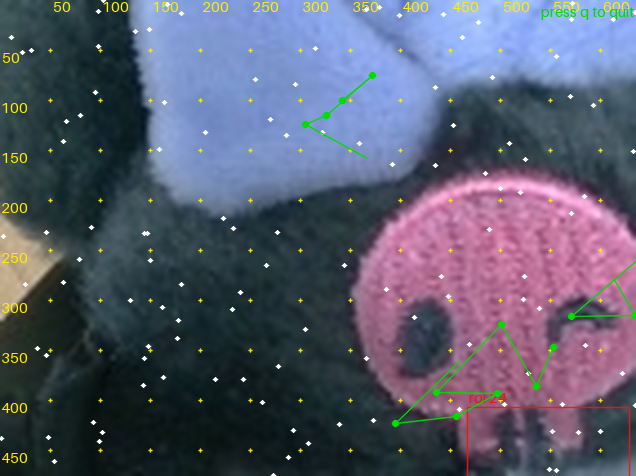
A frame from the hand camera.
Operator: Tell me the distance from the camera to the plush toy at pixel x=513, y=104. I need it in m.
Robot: 0.063 m
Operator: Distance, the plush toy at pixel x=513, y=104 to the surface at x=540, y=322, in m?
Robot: 0.014 m
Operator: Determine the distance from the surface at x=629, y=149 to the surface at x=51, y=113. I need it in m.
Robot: 0.041 m
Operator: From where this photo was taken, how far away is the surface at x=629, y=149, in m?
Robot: 0.061 m
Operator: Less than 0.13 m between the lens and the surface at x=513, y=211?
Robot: yes
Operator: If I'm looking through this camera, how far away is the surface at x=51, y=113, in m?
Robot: 0.072 m
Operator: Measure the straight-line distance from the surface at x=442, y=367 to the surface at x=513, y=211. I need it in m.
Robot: 0.012 m
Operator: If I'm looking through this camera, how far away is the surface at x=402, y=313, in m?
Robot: 0.065 m
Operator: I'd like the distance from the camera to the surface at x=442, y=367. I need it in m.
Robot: 0.065 m
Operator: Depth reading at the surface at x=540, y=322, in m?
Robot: 0.063 m
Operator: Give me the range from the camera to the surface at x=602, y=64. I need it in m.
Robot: 0.062 m
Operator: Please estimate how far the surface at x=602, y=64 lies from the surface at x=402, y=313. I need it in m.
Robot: 0.021 m
